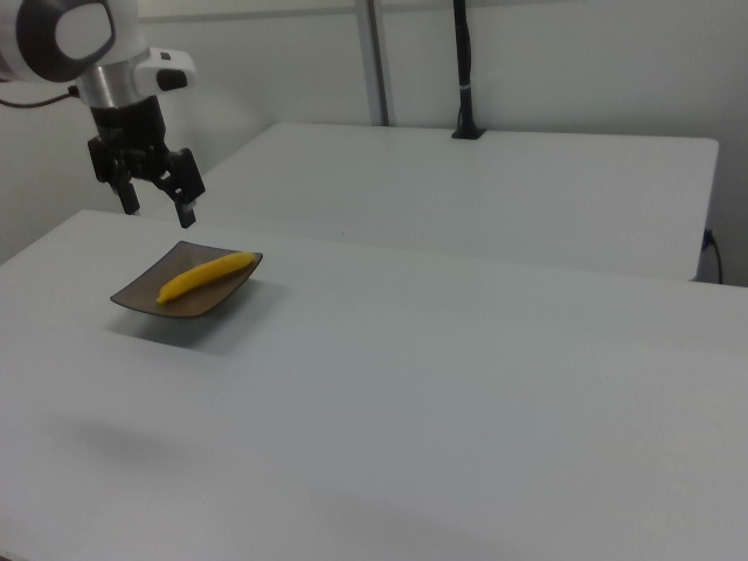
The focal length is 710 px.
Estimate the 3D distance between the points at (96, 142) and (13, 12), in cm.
24.7
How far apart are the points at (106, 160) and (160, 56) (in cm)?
16.8
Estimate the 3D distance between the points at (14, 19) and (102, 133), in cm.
19.0
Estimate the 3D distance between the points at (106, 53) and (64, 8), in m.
0.09
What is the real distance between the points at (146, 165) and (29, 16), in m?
0.23
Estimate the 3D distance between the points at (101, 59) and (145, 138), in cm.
10.3
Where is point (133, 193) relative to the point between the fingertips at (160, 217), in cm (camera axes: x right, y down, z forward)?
-3.8, -3.3, 0.8
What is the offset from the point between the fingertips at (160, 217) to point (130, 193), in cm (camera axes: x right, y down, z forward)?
-4.0, -3.2, 0.3
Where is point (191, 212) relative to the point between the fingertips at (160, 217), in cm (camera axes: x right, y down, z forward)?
4.8, -0.4, -3.5
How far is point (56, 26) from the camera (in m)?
0.65
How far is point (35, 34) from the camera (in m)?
0.64
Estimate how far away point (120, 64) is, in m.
0.76
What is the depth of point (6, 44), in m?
0.65
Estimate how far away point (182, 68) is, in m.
0.79
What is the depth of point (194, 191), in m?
0.86
